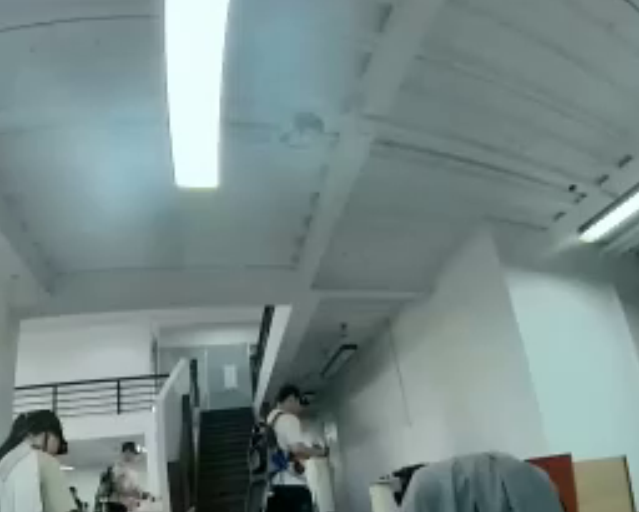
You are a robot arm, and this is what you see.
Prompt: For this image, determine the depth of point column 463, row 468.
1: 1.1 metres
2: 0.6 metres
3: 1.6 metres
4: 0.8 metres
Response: 4

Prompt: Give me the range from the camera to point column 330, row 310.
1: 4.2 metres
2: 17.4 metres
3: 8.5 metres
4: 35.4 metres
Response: 1

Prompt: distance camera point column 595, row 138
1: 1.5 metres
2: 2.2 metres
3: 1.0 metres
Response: 2

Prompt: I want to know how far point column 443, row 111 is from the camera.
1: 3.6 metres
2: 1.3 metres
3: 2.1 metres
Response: 3

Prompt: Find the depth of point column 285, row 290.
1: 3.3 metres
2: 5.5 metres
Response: 1

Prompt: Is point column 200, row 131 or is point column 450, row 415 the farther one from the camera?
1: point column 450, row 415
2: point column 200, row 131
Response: 1

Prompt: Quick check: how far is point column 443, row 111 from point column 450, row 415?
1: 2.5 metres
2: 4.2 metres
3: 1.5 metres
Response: 1

